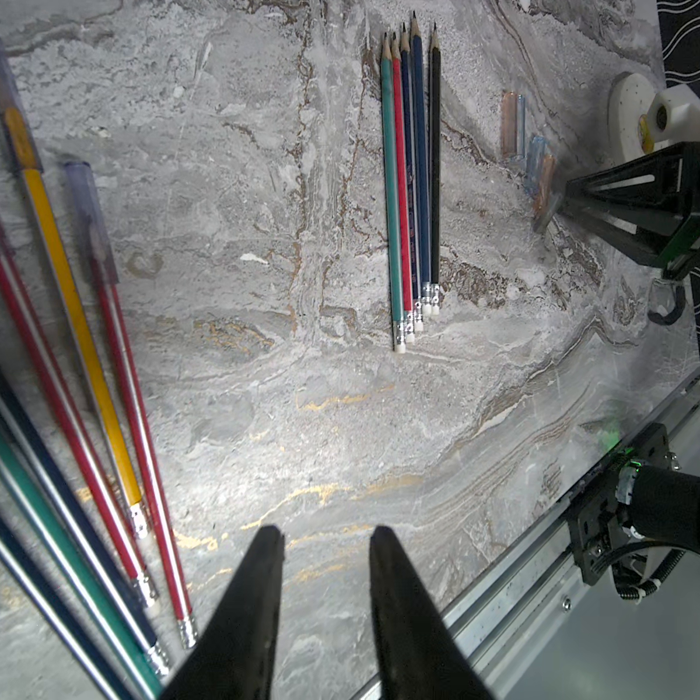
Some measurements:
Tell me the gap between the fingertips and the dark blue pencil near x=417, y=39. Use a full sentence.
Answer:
The gap between the jaw tips and the dark blue pencil near x=417, y=39 is about 287 mm.
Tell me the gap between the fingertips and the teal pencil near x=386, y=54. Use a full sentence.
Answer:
The gap between the jaw tips and the teal pencil near x=386, y=54 is about 261 mm.
